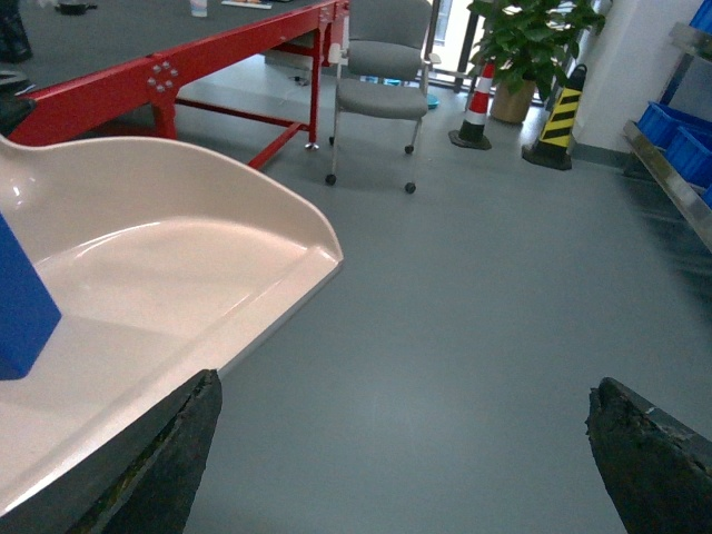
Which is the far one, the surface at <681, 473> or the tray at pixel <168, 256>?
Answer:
The tray at pixel <168, 256> is further.
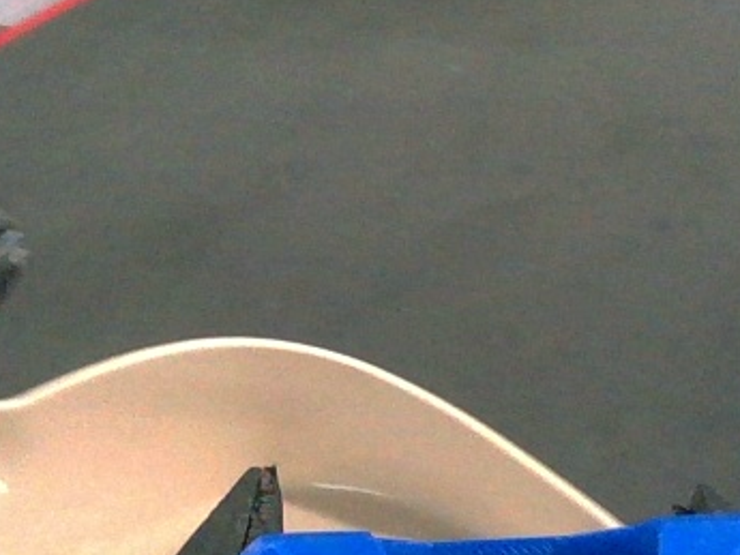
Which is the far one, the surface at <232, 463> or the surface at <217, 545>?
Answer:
The surface at <232, 463> is further.
